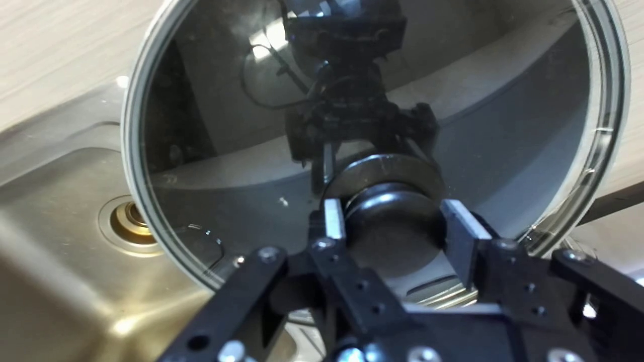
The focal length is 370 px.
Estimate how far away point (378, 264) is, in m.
0.164
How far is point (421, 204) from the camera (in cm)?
15.6
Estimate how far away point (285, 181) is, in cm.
20.3
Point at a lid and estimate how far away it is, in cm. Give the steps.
Location: (307, 101)
Edges: (124, 150), (614, 150)
Size in the image = 614 - 124 = 490 px
True size ≈ 25.0 cm
Distance from the camera = focal length * true size / size in the image = 370 * 25.0 / 490 = 18.9 cm
